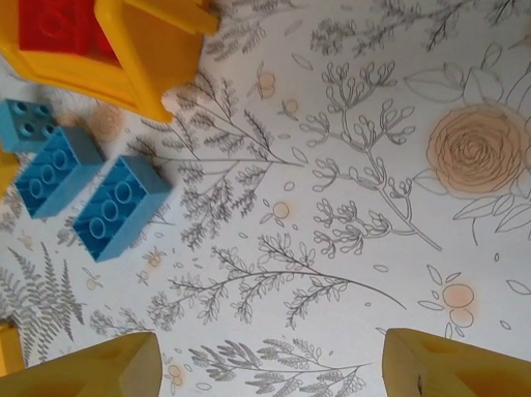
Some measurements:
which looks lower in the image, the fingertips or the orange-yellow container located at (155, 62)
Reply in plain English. In the image, the fingertips appear lower than the orange-yellow container located at (155, 62).
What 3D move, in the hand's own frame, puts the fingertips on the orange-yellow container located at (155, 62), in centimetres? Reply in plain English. In the gripper's own frame, the offset from the fingertips to the orange-yellow container located at (155, 62) is 5.5 centimetres left, 4.7 centimetres up and 13.9 centimetres forward.
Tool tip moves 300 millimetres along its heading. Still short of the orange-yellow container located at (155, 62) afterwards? no
